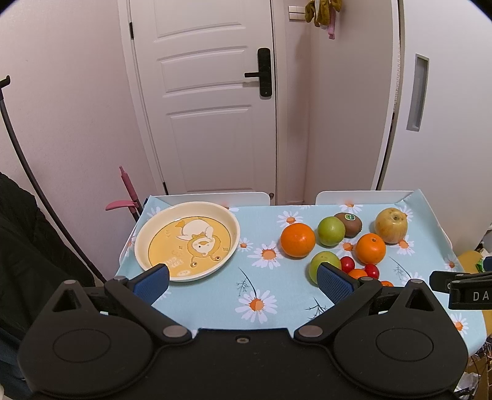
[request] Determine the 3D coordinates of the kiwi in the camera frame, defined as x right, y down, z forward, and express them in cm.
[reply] [21.3, 2.0, 41.1]
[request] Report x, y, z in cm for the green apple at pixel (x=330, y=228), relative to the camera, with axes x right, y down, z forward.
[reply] [15.7, 2.8, 39.2]
